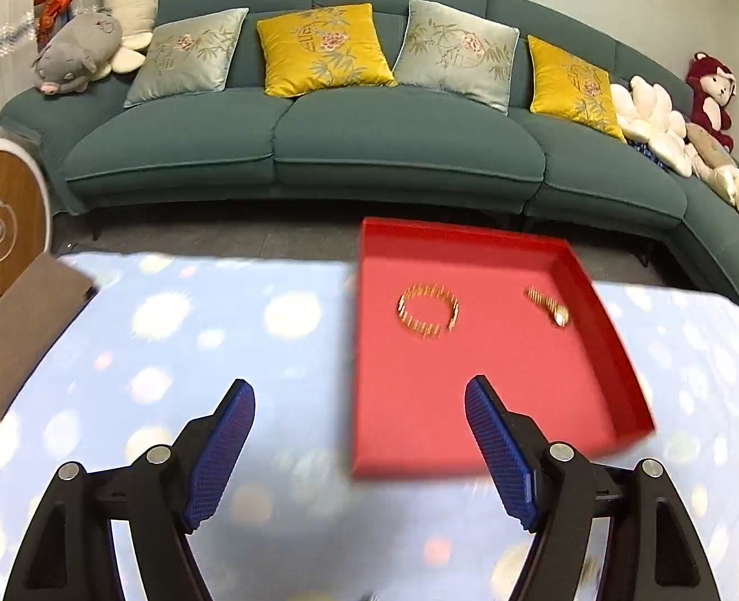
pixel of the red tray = (610, 345)
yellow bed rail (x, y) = Not visible.
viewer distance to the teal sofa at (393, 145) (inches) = 29.3
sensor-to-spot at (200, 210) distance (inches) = 42.9
